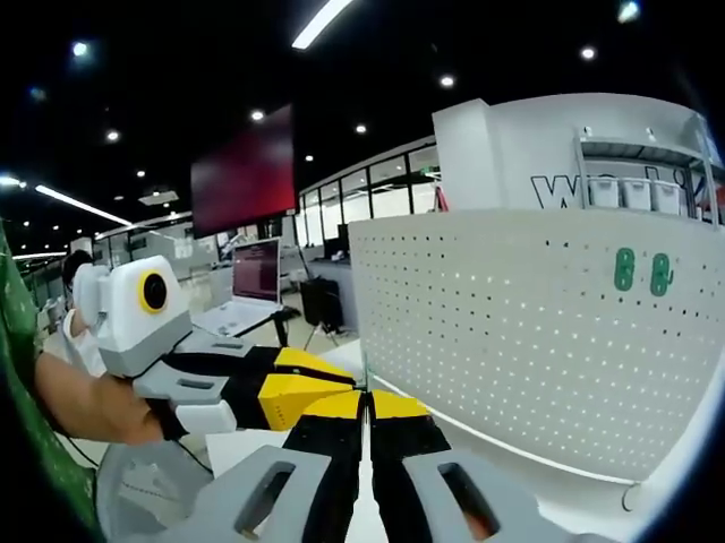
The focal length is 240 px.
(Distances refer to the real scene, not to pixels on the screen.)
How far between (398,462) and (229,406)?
0.088 m

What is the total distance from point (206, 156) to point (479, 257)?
101.9cm

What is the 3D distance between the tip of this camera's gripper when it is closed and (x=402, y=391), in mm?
407

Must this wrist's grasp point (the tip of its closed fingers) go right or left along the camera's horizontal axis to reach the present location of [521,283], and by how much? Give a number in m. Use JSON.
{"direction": "right", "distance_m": 0.177}

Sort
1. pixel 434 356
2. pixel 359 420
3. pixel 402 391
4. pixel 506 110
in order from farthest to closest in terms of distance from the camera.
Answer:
pixel 506 110 → pixel 402 391 → pixel 434 356 → pixel 359 420

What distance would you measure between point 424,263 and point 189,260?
238.80 inches

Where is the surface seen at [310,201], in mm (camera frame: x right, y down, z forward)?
(-1487, -2100, 6071)

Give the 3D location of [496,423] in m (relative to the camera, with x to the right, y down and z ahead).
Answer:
(0.212, 0.234, 0.296)

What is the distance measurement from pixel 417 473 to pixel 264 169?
758mm

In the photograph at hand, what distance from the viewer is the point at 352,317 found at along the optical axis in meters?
2.609

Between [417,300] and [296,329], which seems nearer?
[417,300]

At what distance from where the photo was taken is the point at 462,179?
93.19 inches

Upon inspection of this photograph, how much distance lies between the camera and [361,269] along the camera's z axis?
1.661ft

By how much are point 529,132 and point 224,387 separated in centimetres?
299.0

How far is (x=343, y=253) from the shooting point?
9.617 feet

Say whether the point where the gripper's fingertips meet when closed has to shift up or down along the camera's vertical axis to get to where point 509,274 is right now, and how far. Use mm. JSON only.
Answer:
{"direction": "up", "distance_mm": 62}

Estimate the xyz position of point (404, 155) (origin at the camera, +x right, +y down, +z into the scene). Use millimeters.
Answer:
(671, -2173, 3734)

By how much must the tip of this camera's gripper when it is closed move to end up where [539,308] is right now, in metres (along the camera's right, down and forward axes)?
(0.196, -0.022, 0.103)

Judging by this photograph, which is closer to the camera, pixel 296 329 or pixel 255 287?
pixel 255 287

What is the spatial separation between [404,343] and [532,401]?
0.854 feet

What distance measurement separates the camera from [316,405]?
0.087 meters

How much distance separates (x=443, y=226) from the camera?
12.76 inches

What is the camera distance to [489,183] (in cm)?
213.8

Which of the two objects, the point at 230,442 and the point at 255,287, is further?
the point at 255,287

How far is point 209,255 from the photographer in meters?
4.863

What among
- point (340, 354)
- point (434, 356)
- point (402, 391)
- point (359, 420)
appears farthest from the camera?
point (340, 354)

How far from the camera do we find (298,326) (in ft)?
9.631
